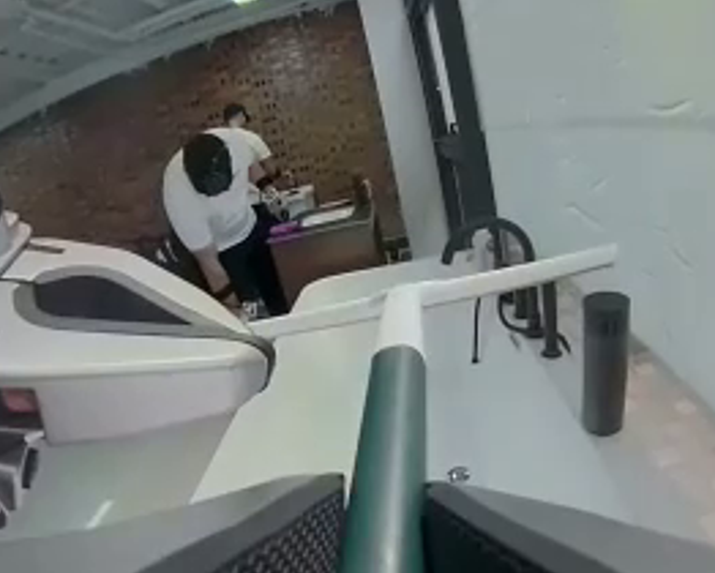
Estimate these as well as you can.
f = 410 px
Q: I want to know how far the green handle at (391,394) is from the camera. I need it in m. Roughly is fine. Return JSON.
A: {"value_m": 0.12}
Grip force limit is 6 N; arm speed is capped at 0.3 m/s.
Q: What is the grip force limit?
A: 6 N
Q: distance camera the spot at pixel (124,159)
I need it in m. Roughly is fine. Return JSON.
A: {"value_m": 3.82}
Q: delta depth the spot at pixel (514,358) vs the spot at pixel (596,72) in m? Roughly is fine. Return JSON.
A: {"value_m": 0.26}
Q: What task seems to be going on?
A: The gripper seems to be holding or reaching for a green and white T-shaped tool above a white surface.
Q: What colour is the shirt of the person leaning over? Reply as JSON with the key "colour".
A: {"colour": "white"}
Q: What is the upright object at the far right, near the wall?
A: A dark grey cylinder
